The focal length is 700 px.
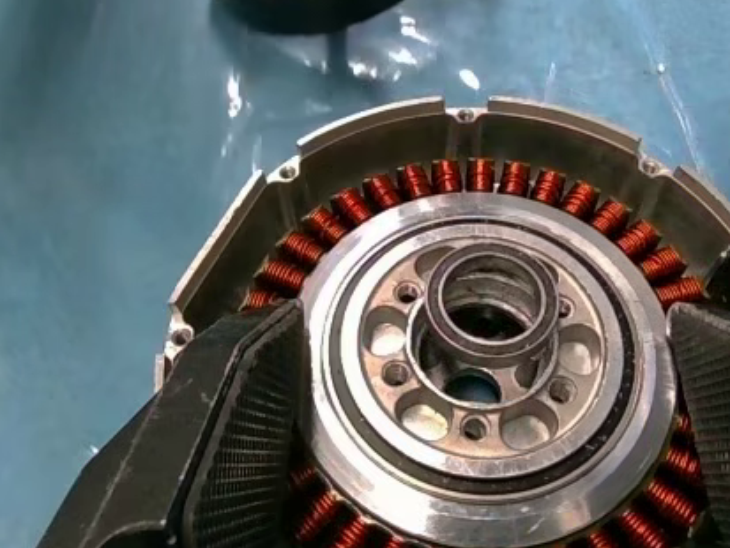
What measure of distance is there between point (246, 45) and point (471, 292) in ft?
0.392

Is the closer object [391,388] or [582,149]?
[391,388]

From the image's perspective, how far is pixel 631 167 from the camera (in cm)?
11.7

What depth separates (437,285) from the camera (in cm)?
10.4

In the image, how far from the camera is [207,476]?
65 mm

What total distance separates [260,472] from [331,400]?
0.065ft

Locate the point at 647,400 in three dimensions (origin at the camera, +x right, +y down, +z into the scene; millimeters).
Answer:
(39, 18, 95)

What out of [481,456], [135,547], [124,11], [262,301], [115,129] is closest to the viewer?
[135,547]

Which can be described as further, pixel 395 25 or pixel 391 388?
pixel 395 25

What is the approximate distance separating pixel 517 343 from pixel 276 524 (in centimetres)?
4.0

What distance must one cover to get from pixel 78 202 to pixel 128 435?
0.113m

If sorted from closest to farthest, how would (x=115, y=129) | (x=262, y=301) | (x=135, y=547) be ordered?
(x=135, y=547) → (x=262, y=301) → (x=115, y=129)

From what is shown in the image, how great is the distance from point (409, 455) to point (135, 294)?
80 mm

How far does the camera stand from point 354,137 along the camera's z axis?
121 millimetres

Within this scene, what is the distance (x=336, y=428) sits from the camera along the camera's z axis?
98 mm

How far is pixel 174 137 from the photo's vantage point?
0.177 metres

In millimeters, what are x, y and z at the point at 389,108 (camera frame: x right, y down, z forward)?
(4, -28, 121)

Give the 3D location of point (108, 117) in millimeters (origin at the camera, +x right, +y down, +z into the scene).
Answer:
(-67, -41, 185)

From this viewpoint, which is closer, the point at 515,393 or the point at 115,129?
the point at 515,393

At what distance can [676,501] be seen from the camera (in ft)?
0.295

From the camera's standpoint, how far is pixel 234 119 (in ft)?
0.584

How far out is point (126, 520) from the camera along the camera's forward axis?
59mm

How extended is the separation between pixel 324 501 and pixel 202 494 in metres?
0.034
